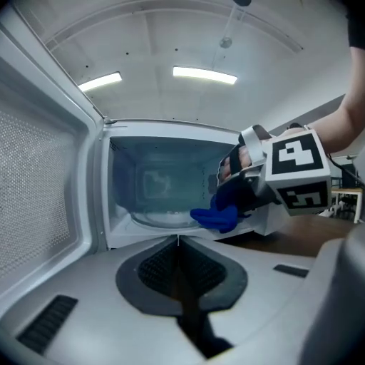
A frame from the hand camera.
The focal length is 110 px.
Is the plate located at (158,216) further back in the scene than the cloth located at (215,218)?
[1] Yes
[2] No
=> [1] Yes
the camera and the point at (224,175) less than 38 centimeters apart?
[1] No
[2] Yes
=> [2] Yes
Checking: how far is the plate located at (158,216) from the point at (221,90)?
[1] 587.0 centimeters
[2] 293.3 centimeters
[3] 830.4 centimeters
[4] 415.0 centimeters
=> [4] 415.0 centimeters
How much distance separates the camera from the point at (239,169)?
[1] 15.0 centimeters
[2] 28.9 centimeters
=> [1] 15.0 centimeters
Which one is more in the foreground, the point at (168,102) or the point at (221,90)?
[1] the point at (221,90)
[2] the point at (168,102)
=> [1] the point at (221,90)
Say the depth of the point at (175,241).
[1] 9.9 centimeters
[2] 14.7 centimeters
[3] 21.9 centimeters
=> [1] 9.9 centimeters
